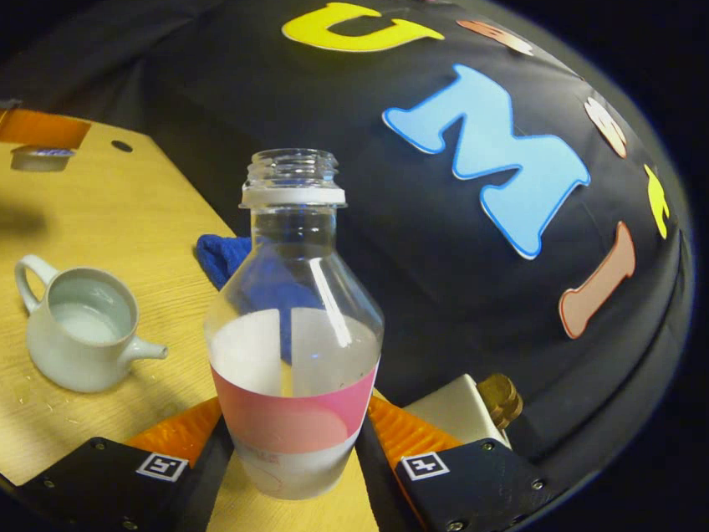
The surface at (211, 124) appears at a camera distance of 0.423 metres.
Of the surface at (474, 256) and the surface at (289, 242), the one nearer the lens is the surface at (289, 242).
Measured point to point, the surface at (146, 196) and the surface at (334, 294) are 0.416 metres apart.
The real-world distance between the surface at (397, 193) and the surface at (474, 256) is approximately 0.165 metres.
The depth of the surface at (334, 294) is 0.079 metres.
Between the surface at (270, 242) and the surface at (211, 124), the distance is 0.541 metres.
